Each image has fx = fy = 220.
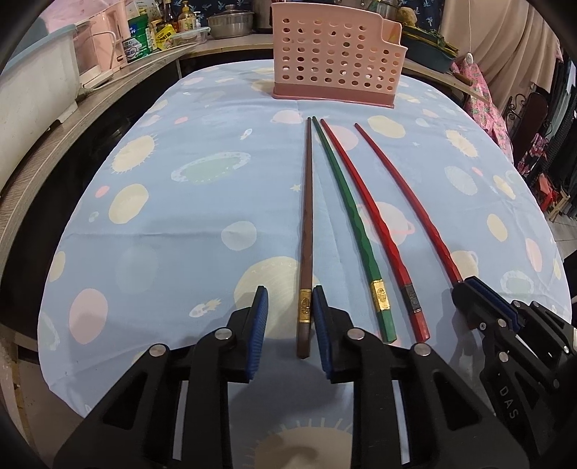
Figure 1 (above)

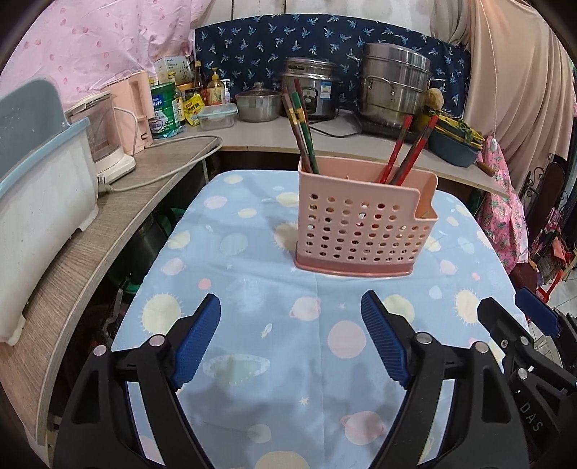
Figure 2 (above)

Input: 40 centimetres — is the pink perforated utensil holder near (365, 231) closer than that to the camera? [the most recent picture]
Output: Yes
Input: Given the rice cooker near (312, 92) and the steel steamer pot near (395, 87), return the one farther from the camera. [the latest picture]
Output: The rice cooker
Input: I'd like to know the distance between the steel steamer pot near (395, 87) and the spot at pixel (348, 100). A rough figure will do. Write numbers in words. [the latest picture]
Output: Forty-seven centimetres
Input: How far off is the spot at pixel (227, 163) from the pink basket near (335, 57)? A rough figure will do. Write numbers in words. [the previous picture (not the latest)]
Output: Twenty centimetres
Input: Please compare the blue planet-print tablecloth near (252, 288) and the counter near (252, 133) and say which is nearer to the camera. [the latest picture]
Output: The blue planet-print tablecloth
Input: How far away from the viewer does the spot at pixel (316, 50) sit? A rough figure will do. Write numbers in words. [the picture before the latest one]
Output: Twenty-one centimetres
